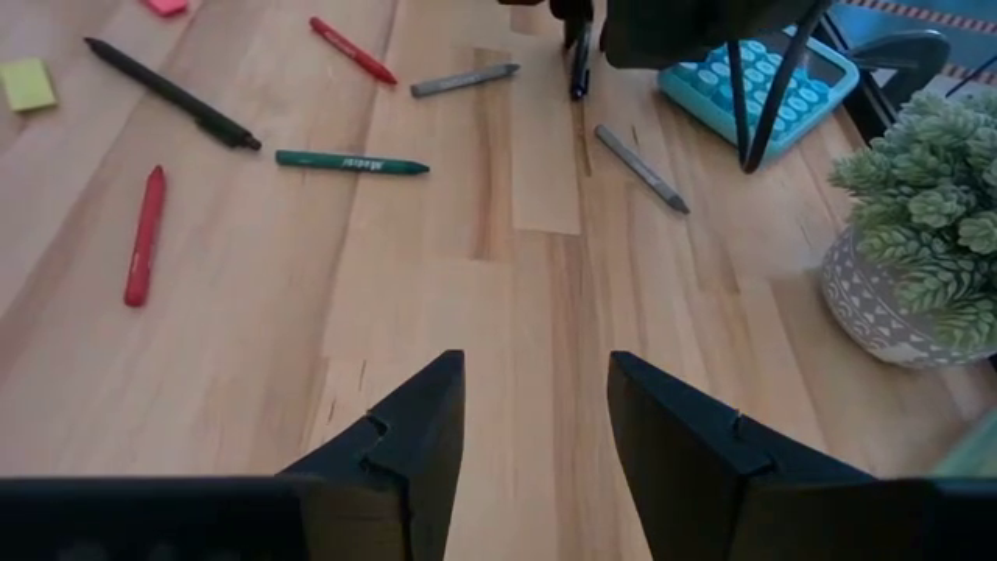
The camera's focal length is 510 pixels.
required fingertip move to reach the dark pen at (212, 122): Left: 17.8cm; up: 4.1cm; forward: 21.5cm
the small green plant at (919, 178) left/right of gripper: Right
gripper-frame up/down to the small green plant at (919, 178): Up: 2.0cm
approach-axis distance from the gripper tips to the small green plant at (919, 178): 13.9cm
